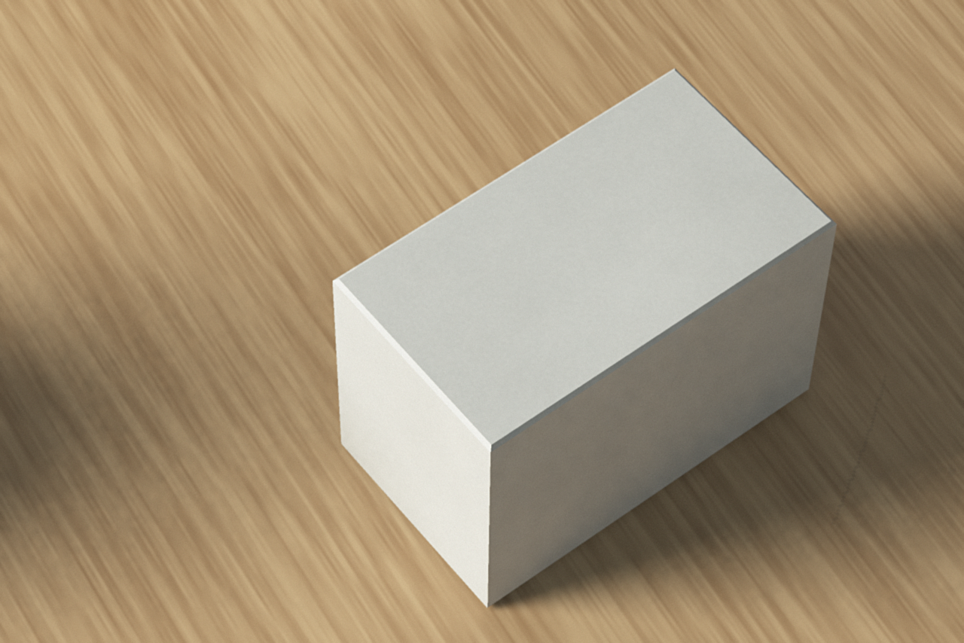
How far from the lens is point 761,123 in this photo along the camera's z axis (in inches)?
26.72

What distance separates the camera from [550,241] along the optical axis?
0.589 metres

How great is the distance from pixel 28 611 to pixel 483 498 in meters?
0.096

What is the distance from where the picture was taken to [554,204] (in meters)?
0.594

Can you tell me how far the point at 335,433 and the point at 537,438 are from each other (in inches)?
2.85

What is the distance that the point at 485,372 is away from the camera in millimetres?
573

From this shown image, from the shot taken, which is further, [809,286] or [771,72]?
[771,72]

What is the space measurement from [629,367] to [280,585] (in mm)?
87

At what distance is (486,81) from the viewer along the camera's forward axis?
684 millimetres

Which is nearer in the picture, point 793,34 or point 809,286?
point 809,286

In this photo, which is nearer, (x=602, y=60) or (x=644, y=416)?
(x=644, y=416)

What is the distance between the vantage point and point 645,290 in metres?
0.583

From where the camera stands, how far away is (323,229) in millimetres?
662

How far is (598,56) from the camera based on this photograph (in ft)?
2.259

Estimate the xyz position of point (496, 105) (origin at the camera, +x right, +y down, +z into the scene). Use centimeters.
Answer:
(0.3, -4.6, 68.1)

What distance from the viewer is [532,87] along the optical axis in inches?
26.92

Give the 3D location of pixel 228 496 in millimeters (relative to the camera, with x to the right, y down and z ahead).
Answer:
(-50, 34, 625)

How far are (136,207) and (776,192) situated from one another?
0.475 ft

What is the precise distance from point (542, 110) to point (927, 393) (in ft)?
0.345

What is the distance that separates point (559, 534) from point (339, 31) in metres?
0.141

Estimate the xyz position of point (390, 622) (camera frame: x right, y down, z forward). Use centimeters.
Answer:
(-1.8, 5.8, 61.0)
